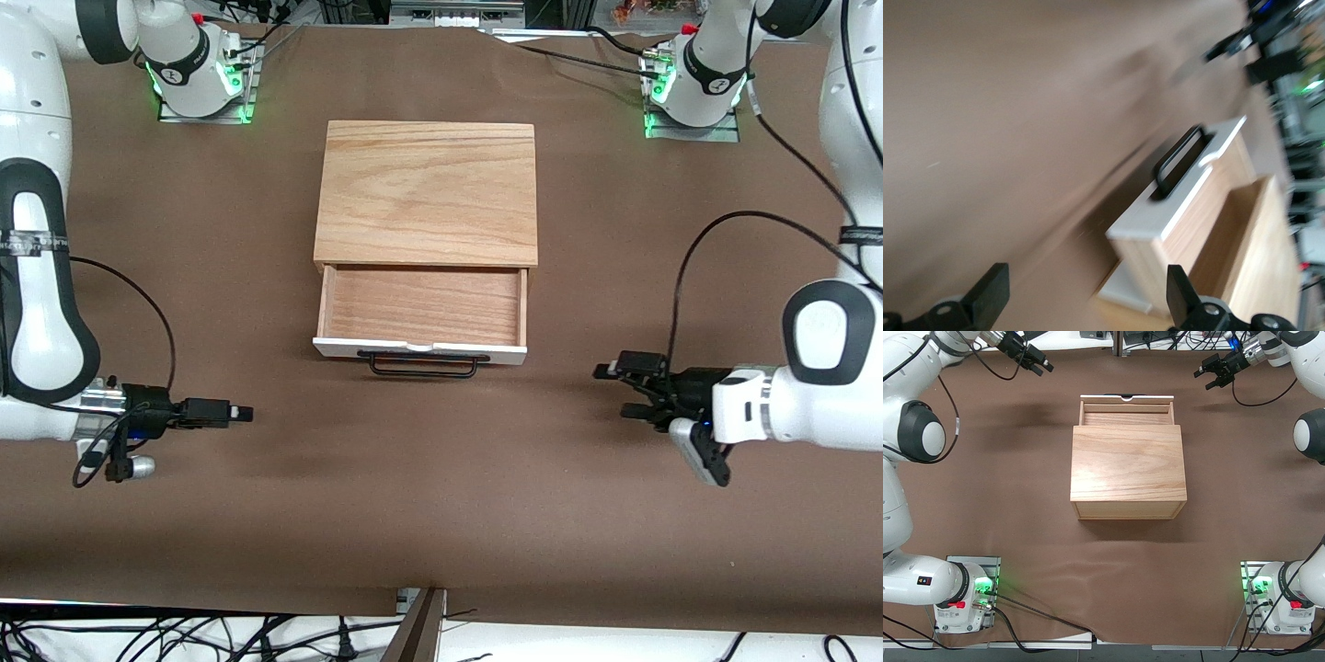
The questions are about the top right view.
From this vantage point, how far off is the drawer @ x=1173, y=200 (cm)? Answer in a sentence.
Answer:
The drawer @ x=1173, y=200 sits 32.8 centimetres from the camera.
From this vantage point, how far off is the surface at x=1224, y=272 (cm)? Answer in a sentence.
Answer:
The surface at x=1224, y=272 sits 38.7 centimetres from the camera.
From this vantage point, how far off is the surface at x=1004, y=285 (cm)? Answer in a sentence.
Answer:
The surface at x=1004, y=285 sits 14.4 centimetres from the camera.
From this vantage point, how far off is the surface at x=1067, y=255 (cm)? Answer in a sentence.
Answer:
The surface at x=1067, y=255 sits 39.7 centimetres from the camera.
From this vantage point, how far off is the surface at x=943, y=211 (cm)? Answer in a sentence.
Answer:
The surface at x=943, y=211 sits 28.7 centimetres from the camera.
